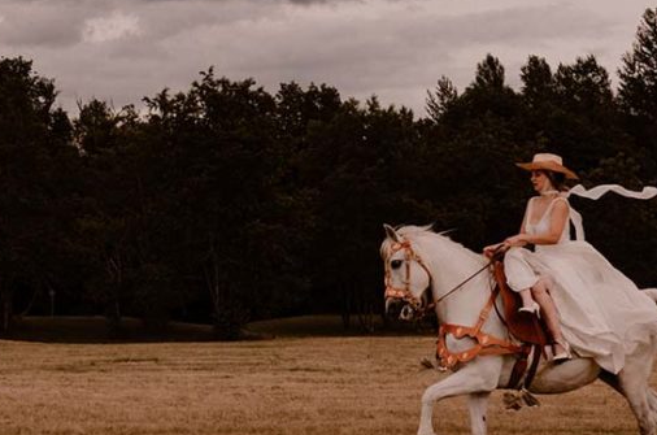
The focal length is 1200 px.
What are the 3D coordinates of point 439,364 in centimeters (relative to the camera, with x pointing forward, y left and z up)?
(1346, -125, -165)

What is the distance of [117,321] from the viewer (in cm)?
7826

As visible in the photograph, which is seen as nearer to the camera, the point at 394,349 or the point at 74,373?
the point at 74,373

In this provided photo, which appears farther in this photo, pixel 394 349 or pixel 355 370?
pixel 394 349

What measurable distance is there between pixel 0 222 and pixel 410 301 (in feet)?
214

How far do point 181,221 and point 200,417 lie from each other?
50.7 metres

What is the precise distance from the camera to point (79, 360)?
4054 cm

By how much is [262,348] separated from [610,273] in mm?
38010

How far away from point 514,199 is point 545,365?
65.1m

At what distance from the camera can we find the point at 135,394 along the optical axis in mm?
25646

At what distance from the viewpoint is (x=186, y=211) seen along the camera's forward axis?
70.5 metres

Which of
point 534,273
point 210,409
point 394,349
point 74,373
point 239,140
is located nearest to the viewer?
point 534,273

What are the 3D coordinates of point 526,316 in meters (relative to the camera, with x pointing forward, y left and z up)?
(13.28, -2.20, -1.09)

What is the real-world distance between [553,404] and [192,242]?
49.6 m

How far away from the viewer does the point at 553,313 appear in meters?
13.2

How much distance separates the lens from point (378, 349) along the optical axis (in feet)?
158

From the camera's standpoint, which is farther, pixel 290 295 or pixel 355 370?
pixel 290 295

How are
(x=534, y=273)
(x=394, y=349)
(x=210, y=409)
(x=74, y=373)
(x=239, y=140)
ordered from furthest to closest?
(x=239, y=140), (x=394, y=349), (x=74, y=373), (x=210, y=409), (x=534, y=273)

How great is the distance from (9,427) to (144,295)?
2100 inches

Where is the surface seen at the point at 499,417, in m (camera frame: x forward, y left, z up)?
(20.28, -2.90, -3.39)

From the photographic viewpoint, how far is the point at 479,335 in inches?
519

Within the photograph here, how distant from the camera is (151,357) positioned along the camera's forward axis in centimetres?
4193

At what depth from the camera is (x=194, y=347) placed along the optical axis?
5329 cm
